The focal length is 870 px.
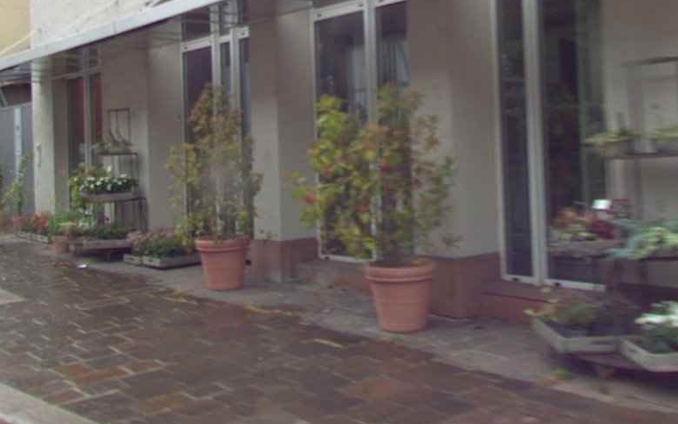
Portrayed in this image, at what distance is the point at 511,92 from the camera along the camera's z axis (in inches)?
262

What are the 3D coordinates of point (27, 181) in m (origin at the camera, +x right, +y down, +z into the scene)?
(-5.03, -0.48, 13.88)

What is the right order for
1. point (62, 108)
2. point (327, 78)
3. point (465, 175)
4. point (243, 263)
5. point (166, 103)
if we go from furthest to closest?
point (62, 108)
point (166, 103)
point (327, 78)
point (243, 263)
point (465, 175)

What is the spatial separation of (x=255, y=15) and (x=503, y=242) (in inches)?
135

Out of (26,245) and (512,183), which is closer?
(512,183)

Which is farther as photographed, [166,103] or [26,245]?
[26,245]

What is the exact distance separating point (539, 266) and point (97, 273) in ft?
17.9

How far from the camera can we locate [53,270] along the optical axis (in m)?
12.6

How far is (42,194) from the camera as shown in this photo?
45.6ft

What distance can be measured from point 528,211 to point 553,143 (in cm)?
64

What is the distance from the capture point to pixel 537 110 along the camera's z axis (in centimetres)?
636

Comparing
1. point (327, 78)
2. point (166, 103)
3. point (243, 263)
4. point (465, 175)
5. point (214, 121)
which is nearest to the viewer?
point (465, 175)

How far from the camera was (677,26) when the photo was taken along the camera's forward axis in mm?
5090

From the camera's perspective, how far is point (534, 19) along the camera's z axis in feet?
20.9

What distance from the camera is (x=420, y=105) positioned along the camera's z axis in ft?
20.7

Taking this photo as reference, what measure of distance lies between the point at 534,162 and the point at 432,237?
964mm

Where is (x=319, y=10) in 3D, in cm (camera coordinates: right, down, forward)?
(-19, -186, 814)

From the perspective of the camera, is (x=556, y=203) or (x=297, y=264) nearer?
(x=556, y=203)

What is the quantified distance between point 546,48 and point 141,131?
5.62m

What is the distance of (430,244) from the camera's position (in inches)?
260

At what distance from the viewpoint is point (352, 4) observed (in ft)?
26.3

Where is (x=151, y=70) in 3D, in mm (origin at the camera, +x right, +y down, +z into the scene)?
(-2276, -1659, 10327)

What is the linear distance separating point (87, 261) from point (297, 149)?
12.3ft
